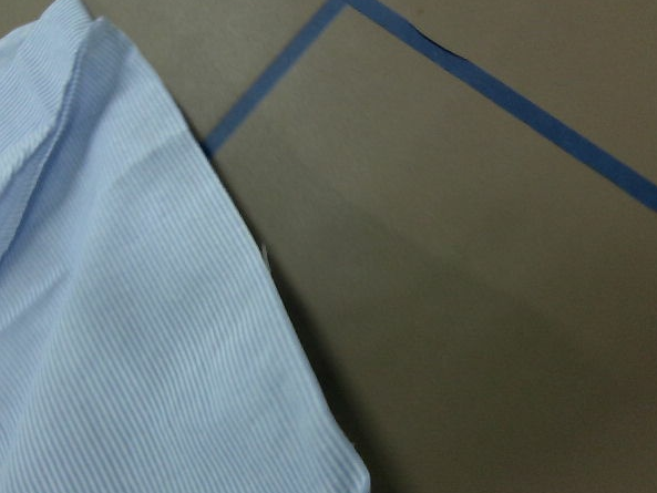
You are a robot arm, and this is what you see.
Input: Okay, how far behind the spot at 263,433 does the spot at 370,68 sit? Roughly is fine. Write numbers in words.
Output: Four centimetres.
Input: Looking from the camera, how much further away is the spot at 52,125 than the spot at 596,168? Roughly is fine. Write numbers in words.
Output: Four centimetres.
Input: Let me know the depth of the spot at 114,6. Roughly is fine. Write numbers in words.
Output: Twenty-eight centimetres.
Input: Estimate the distance that separates the spot at 263,433 and the spot at 596,168. Roughly is fine. Write numbers in words.
Output: Eighteen centimetres.
Input: Depth to the spot at 609,377, please. Roughly is fine. Write numbers in words.
Output: Twenty-one centimetres.
Input: Depth of the spot at 361,249 from the viewer? Roughly is fine. Write numbers in words.
Output: Twenty-three centimetres.
